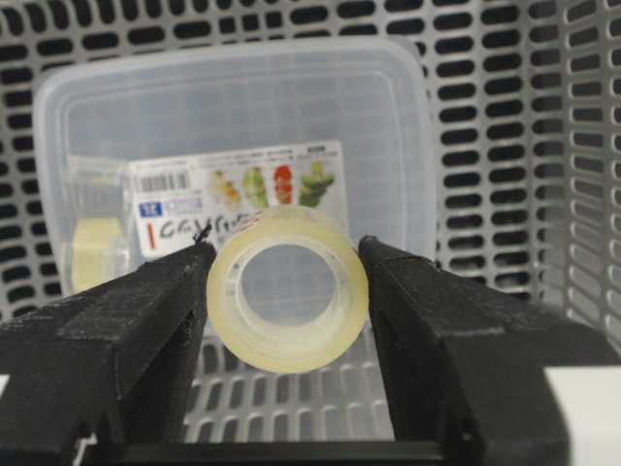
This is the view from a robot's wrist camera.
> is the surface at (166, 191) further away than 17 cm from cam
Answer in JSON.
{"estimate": true}
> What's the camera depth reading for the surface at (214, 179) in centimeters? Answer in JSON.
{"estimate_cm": 33.2}
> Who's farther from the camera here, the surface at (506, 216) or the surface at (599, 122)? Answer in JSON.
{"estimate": "surface at (506, 216)"}
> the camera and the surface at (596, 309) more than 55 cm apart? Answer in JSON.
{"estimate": false}
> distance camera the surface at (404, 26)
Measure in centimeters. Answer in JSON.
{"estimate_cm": 39.6}
